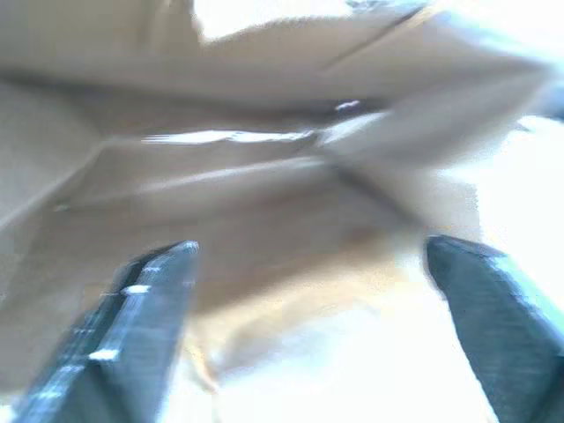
(1) Tell me which of the spot at (254, 359) and the spot at (81, 341) sits nearer to the lens.
Solution: spot at (81, 341)
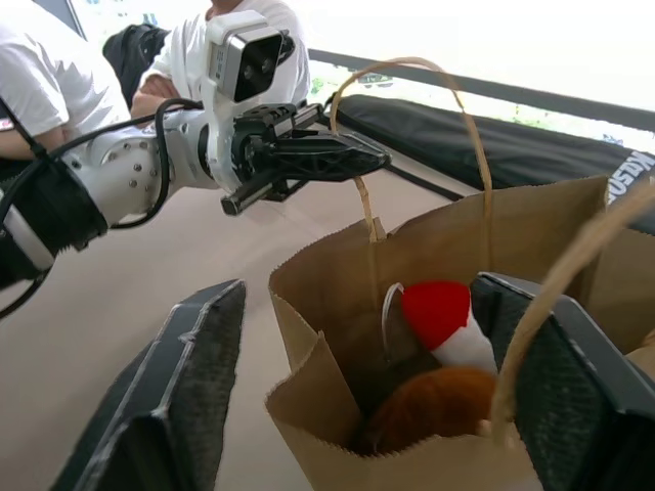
(2) Tell me which of the spot at (282, 419) and the spot at (434, 229) sits nearer to the lens.
Solution: spot at (282, 419)
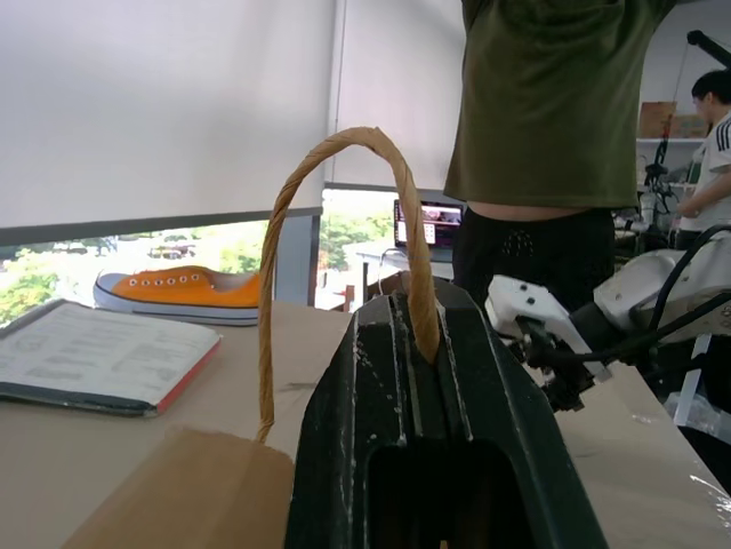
(3) Tell me which of the spot at (418, 332) and the spot at (210, 344) sits nearer to the lens.
Solution: spot at (418, 332)
